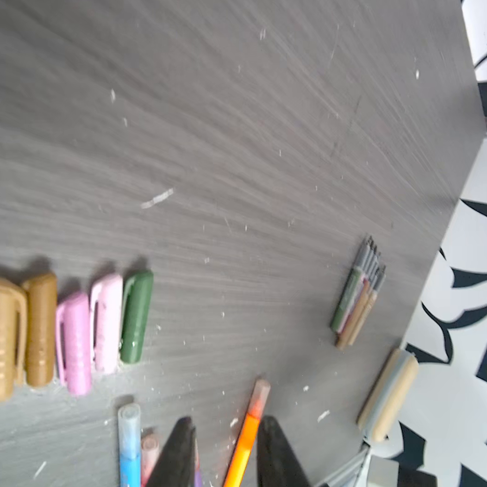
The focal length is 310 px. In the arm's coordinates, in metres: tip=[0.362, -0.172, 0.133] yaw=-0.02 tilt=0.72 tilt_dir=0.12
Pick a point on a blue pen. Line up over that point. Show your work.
Blue pen: at (127, 415)
Where the gripper would land: (87, 297)
Error right in the picture ≈ 0.015 m
Error up in the picture ≈ -0.095 m
Picture right, in the arm's axes = (cos(yaw), sin(yaw)) = (cos(-0.02), sin(-0.02)) = (1.000, -0.020)
Picture up, in the arm's axes = (-sin(yaw), cos(yaw)) = (0.020, 1.000)
Move = error right × picture right + error up × picture up = 0.015 × (1.000, -0.020) + (-0.095) × (0.020, 1.000) = (0.013, -0.095) m
Goal = tip + move = (0.362, -0.172) + (0.013, -0.095) = (0.375, -0.267) m
Length of the move = √(0.013² + (-0.095)²) = 0.096 m
Already lined up (within 0.02 m)? 0.096 ≥ 0.02, so no
